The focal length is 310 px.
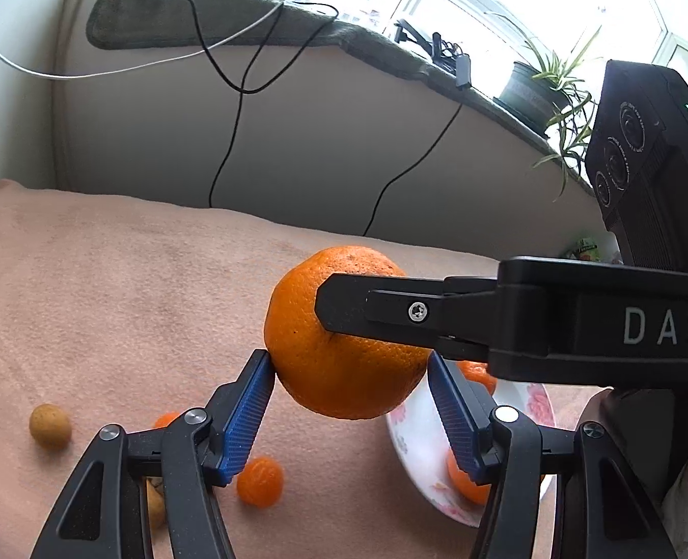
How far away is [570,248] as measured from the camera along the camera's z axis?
745mm

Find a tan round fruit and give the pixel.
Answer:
(49,426)

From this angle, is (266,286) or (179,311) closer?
(179,311)

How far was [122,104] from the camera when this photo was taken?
0.258 m

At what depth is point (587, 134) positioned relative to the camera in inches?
13.43

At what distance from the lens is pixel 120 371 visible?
14.4 centimetres

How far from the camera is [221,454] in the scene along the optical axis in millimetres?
64

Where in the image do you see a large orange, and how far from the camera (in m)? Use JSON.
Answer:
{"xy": [338, 337], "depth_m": 0.101}

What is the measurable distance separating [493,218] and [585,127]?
10.46 inches

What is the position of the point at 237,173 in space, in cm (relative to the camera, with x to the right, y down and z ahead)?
(-13.7, -13.4, 36.7)

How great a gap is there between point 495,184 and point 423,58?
0.265m

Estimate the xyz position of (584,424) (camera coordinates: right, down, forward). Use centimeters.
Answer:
(6.6, 4.1, 6.0)

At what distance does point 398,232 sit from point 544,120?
1.176 feet

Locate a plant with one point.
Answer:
(547, 82)

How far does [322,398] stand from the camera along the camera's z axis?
0.104m

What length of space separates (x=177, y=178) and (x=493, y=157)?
47.7 centimetres

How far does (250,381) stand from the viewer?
0.309 feet

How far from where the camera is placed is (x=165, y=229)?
0.222 meters

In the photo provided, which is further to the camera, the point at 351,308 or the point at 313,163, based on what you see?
the point at 313,163

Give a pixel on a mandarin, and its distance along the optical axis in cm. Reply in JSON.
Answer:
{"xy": [259, 482], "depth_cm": 12.6}

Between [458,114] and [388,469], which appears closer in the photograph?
[388,469]
